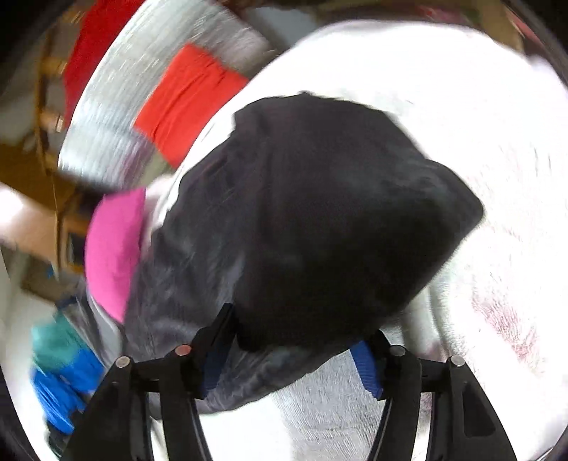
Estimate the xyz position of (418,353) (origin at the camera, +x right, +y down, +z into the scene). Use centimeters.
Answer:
(6.6, 5.2, 8.7)

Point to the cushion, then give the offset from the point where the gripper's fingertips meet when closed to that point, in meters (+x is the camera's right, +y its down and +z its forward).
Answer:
(113, 248), offset (-0.458, -0.040, 0.311)

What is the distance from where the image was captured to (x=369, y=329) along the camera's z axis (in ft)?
0.29

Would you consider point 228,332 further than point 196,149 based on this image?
No

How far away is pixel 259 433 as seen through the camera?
4.96 inches

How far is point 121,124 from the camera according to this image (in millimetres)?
617

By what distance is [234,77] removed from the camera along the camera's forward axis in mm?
524

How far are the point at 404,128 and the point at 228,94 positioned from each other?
2.054 feet

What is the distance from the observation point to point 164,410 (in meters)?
0.04

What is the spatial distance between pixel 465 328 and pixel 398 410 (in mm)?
63

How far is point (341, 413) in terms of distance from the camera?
0.324ft

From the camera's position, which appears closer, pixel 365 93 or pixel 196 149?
pixel 365 93

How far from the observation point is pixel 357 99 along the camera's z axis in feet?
0.53

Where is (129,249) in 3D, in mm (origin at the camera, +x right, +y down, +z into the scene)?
(-412, -1, 459)

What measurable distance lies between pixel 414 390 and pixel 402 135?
147 mm

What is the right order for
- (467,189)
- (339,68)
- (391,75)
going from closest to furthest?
(467,189)
(391,75)
(339,68)

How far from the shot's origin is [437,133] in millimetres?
105

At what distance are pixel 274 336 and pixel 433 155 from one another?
142 mm
